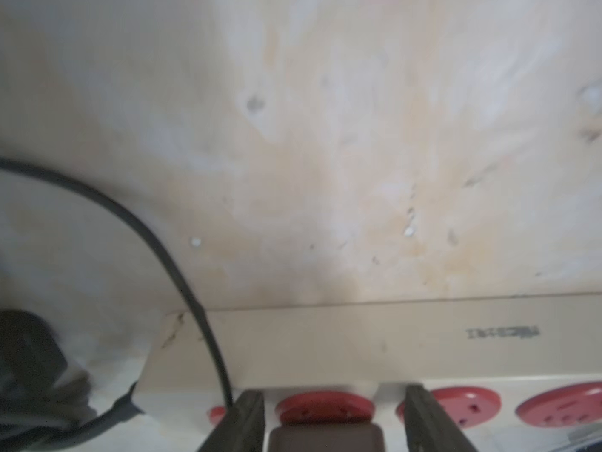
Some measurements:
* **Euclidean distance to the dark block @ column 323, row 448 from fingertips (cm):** 1.5
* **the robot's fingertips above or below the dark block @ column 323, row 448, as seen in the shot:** above
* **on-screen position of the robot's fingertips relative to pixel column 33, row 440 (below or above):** above
